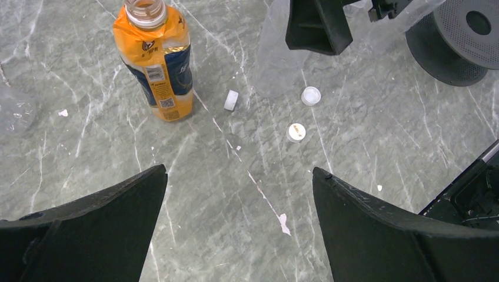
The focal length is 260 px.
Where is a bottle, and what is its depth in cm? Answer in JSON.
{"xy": [149, 26], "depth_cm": 20.4}
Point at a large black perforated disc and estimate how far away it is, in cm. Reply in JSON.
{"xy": [454, 70], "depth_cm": 51.0}
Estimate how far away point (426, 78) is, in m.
0.502
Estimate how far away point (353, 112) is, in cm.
45.1
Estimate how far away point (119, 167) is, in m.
0.360
